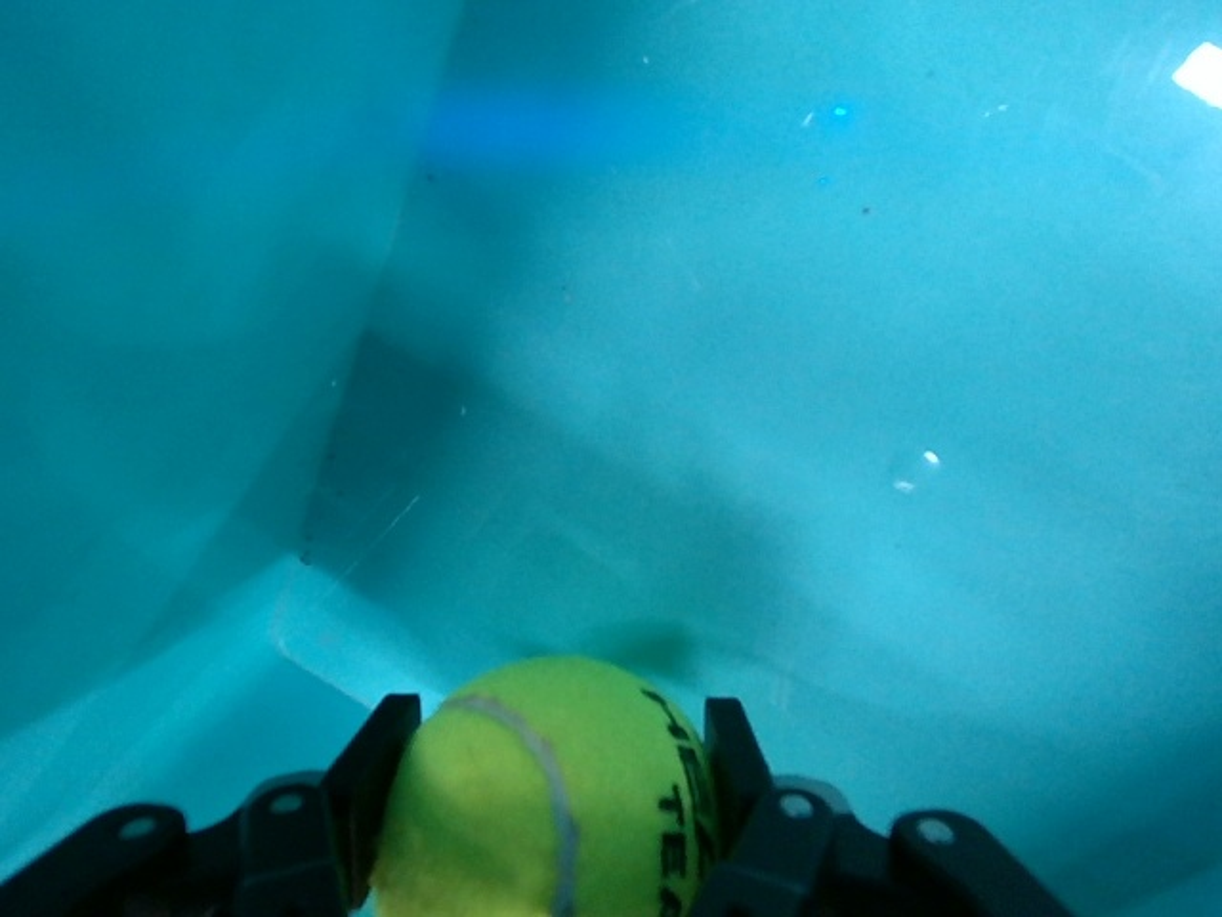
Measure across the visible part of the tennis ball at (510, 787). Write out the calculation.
Physical size ≈ 5.6 cm
Opposite edges: (392, 787), (711, 787)
Size in pixels = 711 − 392 = 319 px
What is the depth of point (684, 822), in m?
0.12
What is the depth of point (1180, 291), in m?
0.12
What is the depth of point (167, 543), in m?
0.14
